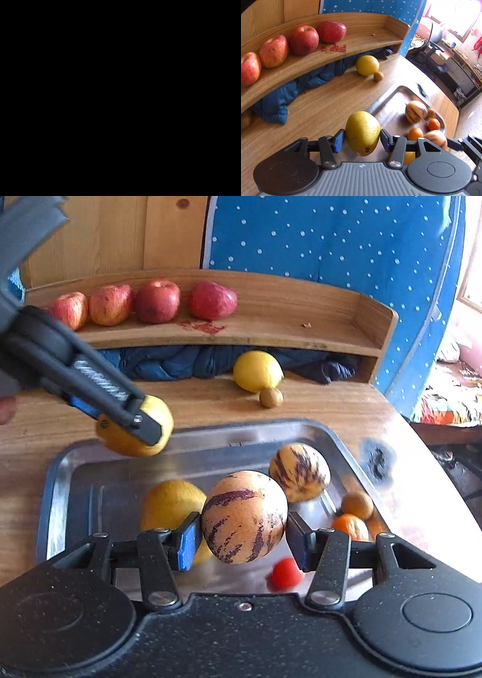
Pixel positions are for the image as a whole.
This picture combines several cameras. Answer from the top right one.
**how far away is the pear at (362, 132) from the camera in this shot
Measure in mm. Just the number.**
123

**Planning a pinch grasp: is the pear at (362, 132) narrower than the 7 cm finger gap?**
yes

